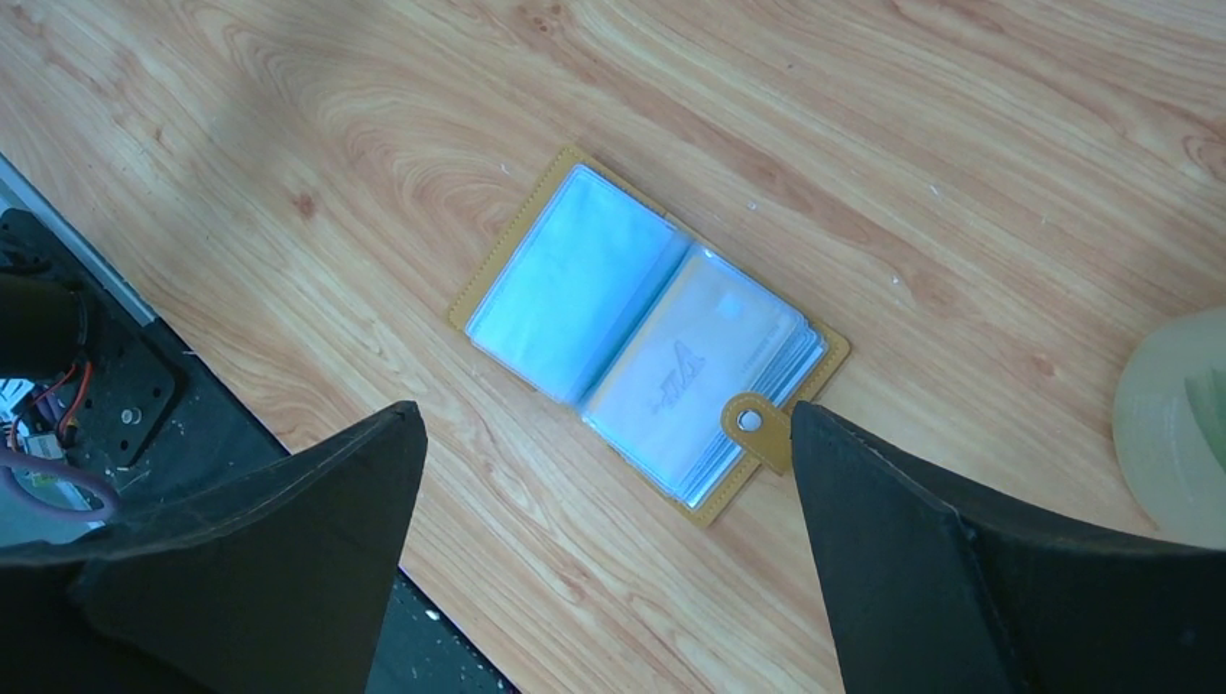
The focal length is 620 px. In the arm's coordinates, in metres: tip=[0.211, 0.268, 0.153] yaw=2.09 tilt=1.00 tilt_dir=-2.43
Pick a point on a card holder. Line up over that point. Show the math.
Card holder: pixel (606, 304)
Going straight down, the gripper lands at: (680, 411)
Gap right in the image ≈ -0.032 m
Gap up in the image ≈ 0.048 m
Image right, in the arm's axes = (cos(yaw), sin(yaw)) = (cos(2.09), sin(2.09)) = (-0.496, 0.868)
Image up, in the arm's axes = (-sin(yaw), cos(yaw)) = (-0.868, -0.496)
Move = gap right × image right + gap up × image up = -0.032 × (-0.496, 0.868) + 0.048 × (-0.868, -0.496) = (-0.026, -0.052) m
New position = tip + move = (0.211, 0.268) + (-0.026, -0.052) = (0.185, 0.216) m
Length of the move = √((-0.026)² + (-0.052)²) = 0.058 m
Lined up before the move (within 0.02 m)? 0.058 ≥ 0.02, so no
